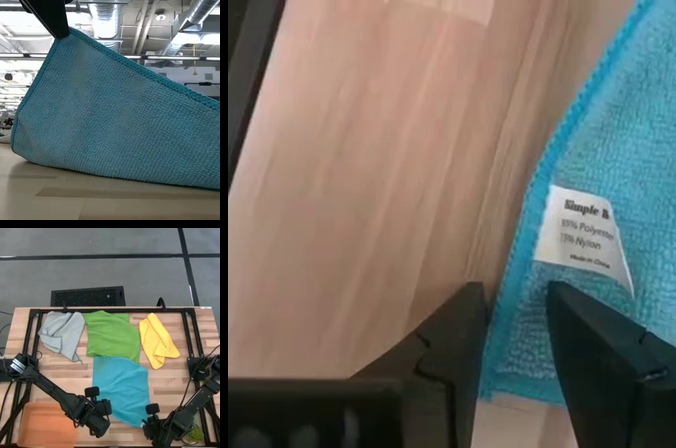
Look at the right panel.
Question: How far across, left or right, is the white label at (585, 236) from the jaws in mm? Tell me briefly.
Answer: Something like 15mm right.

